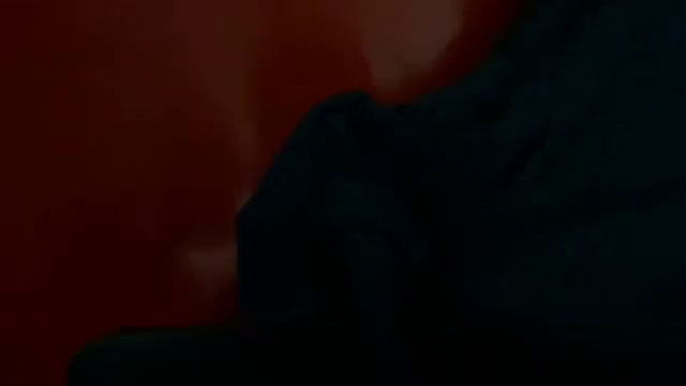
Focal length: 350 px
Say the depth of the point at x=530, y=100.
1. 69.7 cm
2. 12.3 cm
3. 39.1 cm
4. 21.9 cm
2. 12.3 cm
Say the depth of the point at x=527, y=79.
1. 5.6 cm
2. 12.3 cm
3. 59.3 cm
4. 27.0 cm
2. 12.3 cm
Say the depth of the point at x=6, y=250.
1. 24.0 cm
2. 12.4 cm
2. 12.4 cm
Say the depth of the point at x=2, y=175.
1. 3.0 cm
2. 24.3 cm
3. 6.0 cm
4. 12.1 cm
4. 12.1 cm
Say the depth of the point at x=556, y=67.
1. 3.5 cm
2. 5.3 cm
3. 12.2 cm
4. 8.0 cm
3. 12.2 cm
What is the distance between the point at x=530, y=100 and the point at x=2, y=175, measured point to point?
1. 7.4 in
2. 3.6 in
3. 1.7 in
1. 7.4 in
